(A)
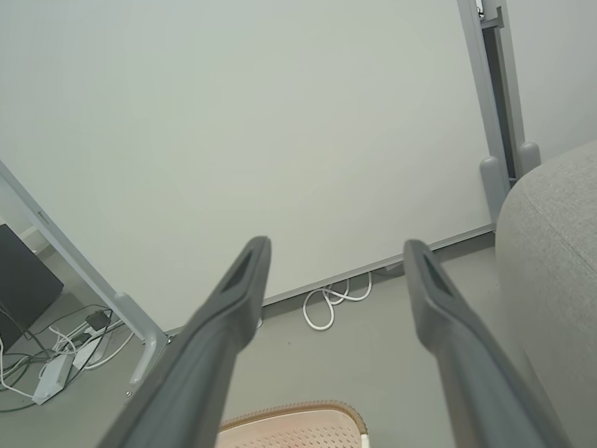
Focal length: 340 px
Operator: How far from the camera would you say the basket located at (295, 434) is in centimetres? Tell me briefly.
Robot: Maybe 50.8 cm.
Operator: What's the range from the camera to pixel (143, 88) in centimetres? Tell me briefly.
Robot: Maybe 66.8 cm.
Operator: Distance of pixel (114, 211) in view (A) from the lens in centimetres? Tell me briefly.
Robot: Depth: 80.9 cm.
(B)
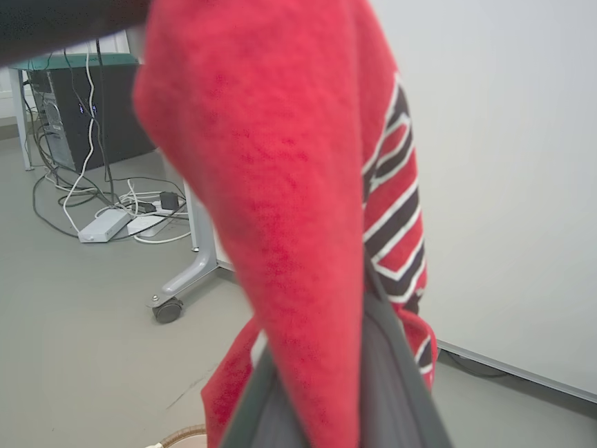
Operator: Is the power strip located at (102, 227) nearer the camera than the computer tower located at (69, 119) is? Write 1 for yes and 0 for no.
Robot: 1
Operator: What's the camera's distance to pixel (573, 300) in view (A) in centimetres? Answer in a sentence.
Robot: It's roughly 25.1 cm from the lens.
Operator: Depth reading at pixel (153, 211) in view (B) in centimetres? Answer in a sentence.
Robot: I'd estimate 133.0 cm.
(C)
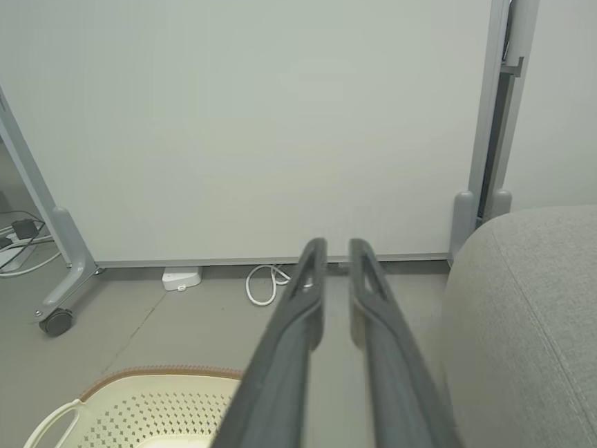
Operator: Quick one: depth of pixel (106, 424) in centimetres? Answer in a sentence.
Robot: That's 51.3 cm.
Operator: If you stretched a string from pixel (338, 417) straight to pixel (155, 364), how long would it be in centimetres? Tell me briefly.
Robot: Looks like 39.7 cm.
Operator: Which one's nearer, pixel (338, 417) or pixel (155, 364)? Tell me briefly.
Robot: Going with pixel (338, 417).
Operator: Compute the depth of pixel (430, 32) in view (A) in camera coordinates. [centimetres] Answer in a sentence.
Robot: That's 56.0 cm.
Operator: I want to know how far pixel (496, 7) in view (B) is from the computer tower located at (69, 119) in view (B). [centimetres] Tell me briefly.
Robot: Approximately 171.5 cm.
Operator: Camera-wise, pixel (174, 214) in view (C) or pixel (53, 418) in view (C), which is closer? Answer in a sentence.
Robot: Pixel (53, 418) in view (C) is nearer.
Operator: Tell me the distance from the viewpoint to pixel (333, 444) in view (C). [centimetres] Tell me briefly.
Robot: Estimated at 51.8 cm.
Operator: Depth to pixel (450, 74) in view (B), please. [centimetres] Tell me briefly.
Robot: Roughly 47.2 cm from the viewpoint.
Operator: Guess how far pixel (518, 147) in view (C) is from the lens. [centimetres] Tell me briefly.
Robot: 62.4 cm, roughly.
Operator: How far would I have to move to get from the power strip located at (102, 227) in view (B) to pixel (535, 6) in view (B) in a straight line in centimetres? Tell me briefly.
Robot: Just about 129.1 cm.
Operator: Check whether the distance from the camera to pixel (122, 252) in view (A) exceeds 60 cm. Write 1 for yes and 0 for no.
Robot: 1
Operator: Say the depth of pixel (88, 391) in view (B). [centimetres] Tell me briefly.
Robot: About 67.3 cm from the camera.
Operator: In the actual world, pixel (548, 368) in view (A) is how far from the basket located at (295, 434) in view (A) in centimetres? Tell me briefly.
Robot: Roughly 37.0 cm.
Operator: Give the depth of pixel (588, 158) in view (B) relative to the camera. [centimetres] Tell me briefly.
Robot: Around 41.5 cm.
